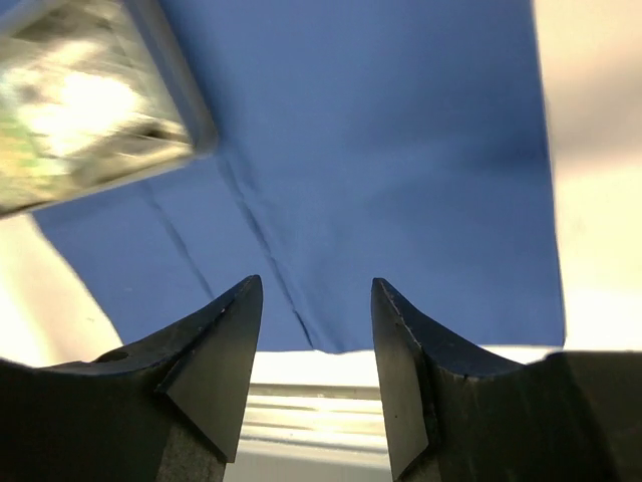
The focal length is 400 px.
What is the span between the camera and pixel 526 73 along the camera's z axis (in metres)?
0.165

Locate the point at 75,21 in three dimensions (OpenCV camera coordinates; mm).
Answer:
(-130, -111, 200)

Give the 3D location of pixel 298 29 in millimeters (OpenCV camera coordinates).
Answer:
(-14, -98, 184)

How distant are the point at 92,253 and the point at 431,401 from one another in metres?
0.337

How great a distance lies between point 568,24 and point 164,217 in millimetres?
252

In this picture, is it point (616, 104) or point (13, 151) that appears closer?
point (616, 104)

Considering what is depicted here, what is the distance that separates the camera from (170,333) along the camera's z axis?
0.297 ft

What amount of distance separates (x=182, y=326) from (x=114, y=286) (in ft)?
0.937

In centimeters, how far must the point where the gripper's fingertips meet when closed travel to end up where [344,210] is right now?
8.7

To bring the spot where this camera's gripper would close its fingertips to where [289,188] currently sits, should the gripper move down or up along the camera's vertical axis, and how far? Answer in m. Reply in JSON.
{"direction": "up", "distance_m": 0.048}

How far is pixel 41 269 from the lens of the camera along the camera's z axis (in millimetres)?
362

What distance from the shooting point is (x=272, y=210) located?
0.243 m

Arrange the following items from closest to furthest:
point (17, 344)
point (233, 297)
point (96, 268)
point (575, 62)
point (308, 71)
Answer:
point (233, 297) < point (575, 62) < point (308, 71) < point (96, 268) < point (17, 344)

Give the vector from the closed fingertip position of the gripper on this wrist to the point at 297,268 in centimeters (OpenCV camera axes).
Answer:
(-1.6, 0.1, 11.3)

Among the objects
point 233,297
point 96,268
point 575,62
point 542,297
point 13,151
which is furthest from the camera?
point 96,268

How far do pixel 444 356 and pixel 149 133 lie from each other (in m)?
0.208

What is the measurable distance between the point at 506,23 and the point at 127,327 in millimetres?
374

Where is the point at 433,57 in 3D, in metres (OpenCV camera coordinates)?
(0.046, -0.080, 0.173)

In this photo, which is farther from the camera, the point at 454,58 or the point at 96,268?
the point at 96,268

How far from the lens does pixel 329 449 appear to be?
0.366 metres

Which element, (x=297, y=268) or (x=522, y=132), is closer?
(x=522, y=132)

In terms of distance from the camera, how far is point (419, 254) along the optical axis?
0.228m

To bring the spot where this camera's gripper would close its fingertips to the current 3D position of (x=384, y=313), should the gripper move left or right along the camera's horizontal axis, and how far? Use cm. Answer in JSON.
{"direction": "right", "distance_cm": 2.1}

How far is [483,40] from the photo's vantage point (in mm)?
164

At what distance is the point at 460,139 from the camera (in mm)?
187

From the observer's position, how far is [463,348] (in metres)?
0.082

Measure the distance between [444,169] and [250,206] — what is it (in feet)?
0.391
